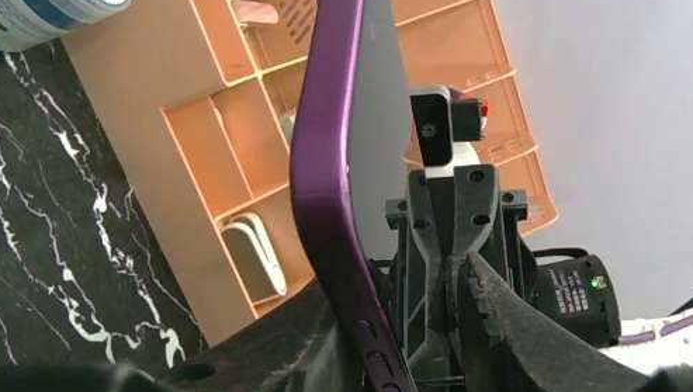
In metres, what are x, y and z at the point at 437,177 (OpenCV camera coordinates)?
(0.047, -0.009, 0.307)

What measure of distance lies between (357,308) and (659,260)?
0.729 meters

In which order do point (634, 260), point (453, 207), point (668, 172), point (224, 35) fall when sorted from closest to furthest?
point (453, 207)
point (224, 35)
point (668, 172)
point (634, 260)

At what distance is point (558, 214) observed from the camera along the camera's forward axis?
0.711m

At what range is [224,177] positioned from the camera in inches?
16.98

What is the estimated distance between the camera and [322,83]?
89mm

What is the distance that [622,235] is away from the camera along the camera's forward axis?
71.0 cm

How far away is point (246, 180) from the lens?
0.440 metres

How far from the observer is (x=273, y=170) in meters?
0.454

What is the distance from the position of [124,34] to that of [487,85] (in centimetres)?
40.7

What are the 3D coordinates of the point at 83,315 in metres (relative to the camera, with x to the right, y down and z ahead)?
(-0.139, 0.064, 0.343)

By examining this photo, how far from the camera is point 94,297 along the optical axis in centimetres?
35.5

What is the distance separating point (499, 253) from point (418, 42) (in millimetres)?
427

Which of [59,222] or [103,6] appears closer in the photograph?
[103,6]

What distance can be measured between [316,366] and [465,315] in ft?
0.146

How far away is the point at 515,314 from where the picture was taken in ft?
0.320

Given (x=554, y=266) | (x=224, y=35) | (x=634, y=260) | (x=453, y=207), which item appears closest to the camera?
(x=453, y=207)

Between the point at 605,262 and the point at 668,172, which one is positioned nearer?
the point at 668,172

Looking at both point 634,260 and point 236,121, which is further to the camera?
point 634,260

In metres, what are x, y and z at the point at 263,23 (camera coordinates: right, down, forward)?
(-0.085, -0.182, 0.652)

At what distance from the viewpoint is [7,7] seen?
311 millimetres

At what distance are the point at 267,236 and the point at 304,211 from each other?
0.395 m

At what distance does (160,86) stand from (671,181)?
0.576 metres
